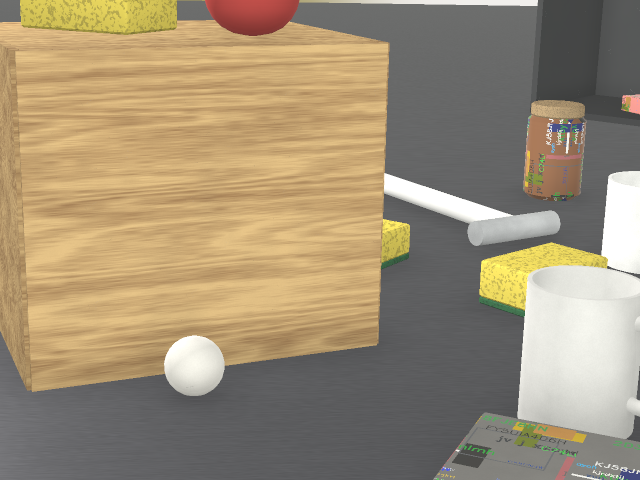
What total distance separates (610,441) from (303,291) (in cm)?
27.1

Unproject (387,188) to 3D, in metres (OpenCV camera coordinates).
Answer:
(0.085, -0.065, 1.414)

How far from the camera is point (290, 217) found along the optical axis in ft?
2.787

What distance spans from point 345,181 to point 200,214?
117 millimetres

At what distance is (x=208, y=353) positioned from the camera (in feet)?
2.575

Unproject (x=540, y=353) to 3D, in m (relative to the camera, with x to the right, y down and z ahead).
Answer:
(0.145, 0.075, 0.737)

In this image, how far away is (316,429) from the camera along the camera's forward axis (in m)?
0.752

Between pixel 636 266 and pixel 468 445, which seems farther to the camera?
pixel 636 266

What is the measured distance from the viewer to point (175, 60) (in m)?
0.784

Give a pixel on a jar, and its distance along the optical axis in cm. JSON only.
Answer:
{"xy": [554, 150], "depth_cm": 140.0}

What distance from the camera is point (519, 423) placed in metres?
0.726

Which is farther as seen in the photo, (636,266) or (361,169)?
(636,266)

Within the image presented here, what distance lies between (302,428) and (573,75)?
5.350ft

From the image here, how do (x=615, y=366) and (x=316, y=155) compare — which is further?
(x=316, y=155)

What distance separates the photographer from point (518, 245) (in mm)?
1213

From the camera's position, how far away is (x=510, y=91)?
7.977ft

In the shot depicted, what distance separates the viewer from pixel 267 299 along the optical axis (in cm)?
85.9

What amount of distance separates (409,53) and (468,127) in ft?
4.122

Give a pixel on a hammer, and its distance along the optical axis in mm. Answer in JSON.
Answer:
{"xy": [468, 212], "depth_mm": 1281}
